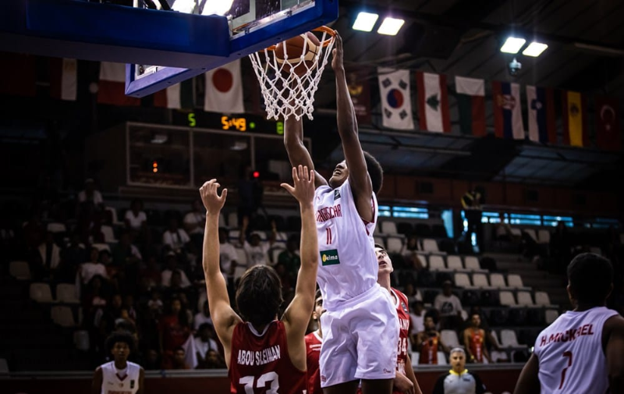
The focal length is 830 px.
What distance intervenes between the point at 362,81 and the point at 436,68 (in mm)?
3619

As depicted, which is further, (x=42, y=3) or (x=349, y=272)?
(x=349, y=272)

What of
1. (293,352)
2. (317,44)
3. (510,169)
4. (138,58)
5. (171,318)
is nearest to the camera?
(293,352)

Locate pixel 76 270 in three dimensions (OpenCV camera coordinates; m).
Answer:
(-3.79, 1.18, 13.31)

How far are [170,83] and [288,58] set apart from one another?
0.91 meters

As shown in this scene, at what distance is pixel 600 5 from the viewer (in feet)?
58.9

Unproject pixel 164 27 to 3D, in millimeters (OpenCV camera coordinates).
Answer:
(-789, -909, 4445)

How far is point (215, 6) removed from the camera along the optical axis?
474 cm

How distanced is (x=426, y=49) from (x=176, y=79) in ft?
40.1

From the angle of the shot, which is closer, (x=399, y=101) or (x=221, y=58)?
(x=221, y=58)

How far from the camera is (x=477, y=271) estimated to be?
61.5 ft

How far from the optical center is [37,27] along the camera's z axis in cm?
409

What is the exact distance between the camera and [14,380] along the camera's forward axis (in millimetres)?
9758

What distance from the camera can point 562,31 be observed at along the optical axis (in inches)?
743

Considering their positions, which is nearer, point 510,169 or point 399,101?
point 399,101

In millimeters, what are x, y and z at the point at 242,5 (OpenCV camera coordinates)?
(-388, -1062, 4602)

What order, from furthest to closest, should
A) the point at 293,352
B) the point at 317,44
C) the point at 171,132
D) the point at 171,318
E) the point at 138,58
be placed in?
the point at 171,132
the point at 171,318
the point at 317,44
the point at 138,58
the point at 293,352

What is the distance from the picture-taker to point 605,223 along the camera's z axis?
2759cm

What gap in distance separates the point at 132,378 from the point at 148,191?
10.8m

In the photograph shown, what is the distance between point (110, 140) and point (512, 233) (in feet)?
37.2

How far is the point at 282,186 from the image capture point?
390 centimetres

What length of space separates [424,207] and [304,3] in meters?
21.5

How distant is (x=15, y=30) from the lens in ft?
13.2
